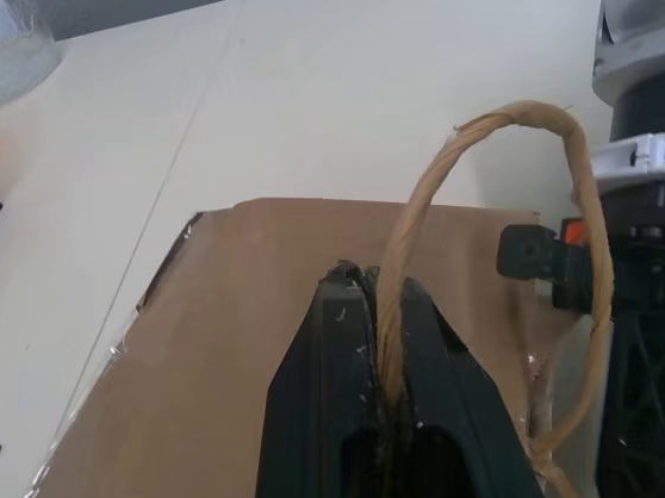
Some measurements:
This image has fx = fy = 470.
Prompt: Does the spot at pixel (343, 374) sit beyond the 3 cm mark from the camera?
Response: Yes.

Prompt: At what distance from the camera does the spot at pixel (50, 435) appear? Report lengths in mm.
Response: 246 mm.

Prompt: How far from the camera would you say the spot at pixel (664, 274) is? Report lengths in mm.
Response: 117 mm.

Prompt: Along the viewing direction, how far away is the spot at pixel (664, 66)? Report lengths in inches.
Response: 5.2 in.

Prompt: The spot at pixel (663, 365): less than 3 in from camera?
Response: No.

